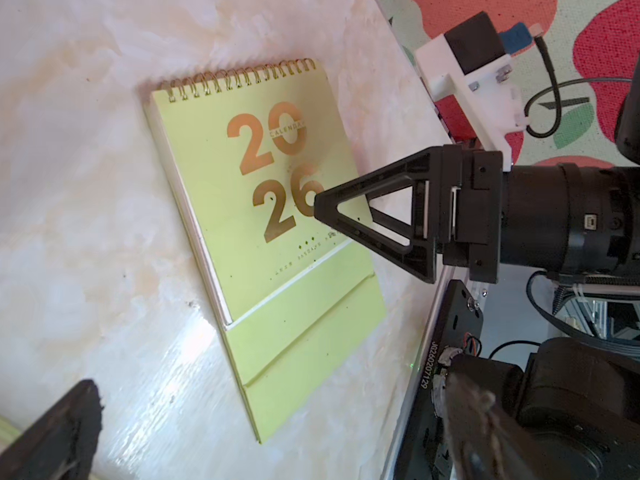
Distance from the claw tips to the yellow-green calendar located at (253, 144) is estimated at 17.0 cm.
